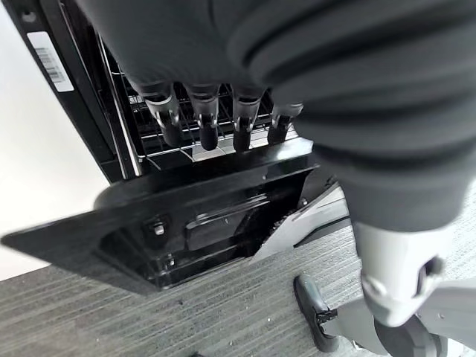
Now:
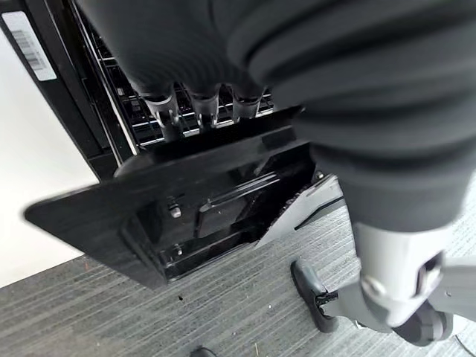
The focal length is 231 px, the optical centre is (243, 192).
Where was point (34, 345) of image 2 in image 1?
[38, 335]
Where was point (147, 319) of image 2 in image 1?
[146, 320]
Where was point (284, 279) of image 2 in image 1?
[286, 293]
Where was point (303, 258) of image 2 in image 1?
[306, 273]
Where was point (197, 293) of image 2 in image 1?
[197, 299]
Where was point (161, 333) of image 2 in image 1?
[158, 335]
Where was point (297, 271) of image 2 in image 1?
[300, 286]
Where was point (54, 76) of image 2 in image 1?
[72, 88]
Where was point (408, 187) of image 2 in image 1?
on the gripper
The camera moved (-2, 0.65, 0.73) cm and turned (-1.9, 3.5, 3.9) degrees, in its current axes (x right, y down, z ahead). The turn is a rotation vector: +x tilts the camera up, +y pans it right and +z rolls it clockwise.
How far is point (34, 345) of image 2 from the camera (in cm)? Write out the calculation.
Match in image 1: (38, 335)
Lens distortion: small
Without the rotation = (38, 335) rotated by (1.9, -3.5, -3.9) degrees = (27, 347)
Parallax in x = 27 − 34 = -7 px, too small to triangulate
Depth by eye ≈ 49.9 cm
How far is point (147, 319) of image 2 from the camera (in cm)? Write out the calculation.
Match in image 1: (146, 320)
Lens distortion: small
Without the rotation = (146, 320) rotated by (1.9, -3.5, -3.9) degrees = (140, 320)
Parallax in x = 140 − 147 = -7 px, too small to triangulate
Depth by eye ≈ 56.6 cm
